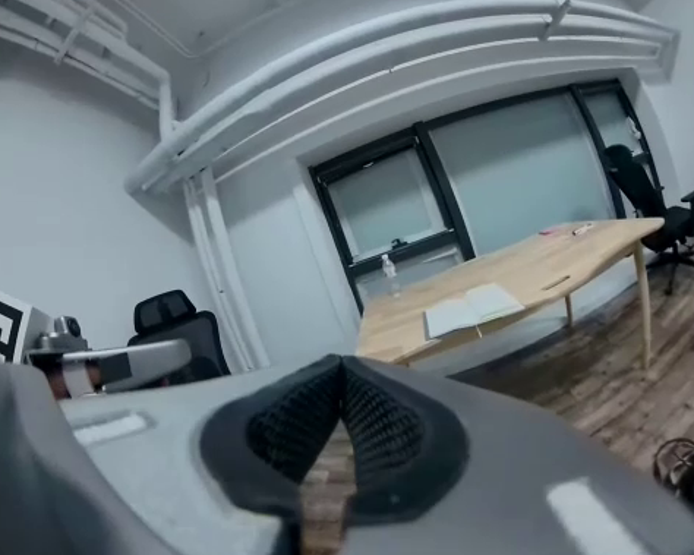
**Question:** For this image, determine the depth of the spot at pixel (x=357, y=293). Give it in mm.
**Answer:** Its depth is about 1808mm.

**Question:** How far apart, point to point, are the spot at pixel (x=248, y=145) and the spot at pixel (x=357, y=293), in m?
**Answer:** Best guess: 1.435m.

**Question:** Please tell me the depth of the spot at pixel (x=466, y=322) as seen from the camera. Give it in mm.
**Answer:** Roughly 615mm.

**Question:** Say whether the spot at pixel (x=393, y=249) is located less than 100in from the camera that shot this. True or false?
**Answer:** true

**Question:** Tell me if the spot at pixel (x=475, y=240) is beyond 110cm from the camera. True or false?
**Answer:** true

